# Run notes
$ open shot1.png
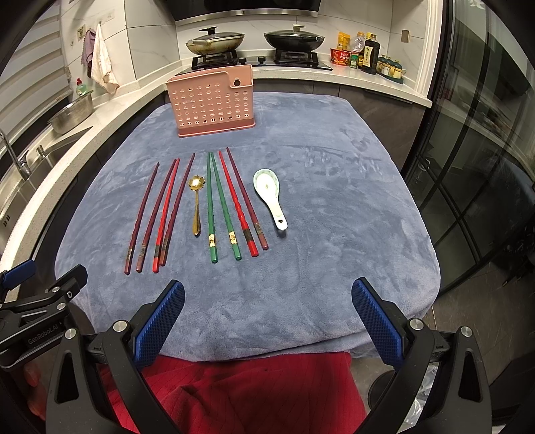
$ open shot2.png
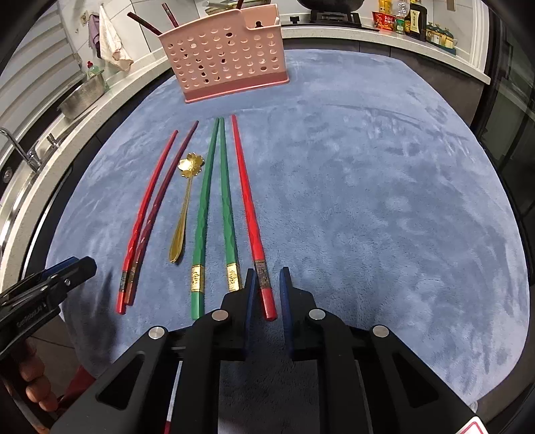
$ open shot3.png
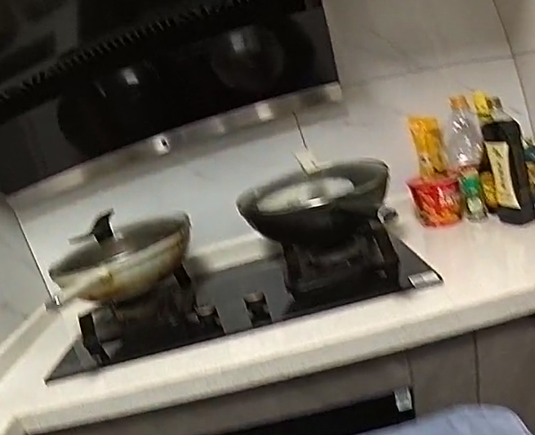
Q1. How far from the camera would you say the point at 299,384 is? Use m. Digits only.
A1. 0.765

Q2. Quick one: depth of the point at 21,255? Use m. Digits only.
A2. 1.245

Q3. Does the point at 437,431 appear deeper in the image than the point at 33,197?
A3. nope

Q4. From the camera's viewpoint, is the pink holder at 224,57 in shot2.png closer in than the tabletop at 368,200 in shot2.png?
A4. nope

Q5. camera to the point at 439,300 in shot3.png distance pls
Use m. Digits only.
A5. 0.779

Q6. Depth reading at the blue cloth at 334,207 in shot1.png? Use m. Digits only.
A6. 0.297

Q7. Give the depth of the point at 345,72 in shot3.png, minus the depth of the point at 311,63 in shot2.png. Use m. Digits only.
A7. 0.933

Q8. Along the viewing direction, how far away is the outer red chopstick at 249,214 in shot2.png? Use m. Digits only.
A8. 0.159

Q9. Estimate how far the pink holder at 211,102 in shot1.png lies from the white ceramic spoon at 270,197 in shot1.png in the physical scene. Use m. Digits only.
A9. 0.265

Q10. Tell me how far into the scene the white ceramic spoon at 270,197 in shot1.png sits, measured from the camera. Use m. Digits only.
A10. 0.299

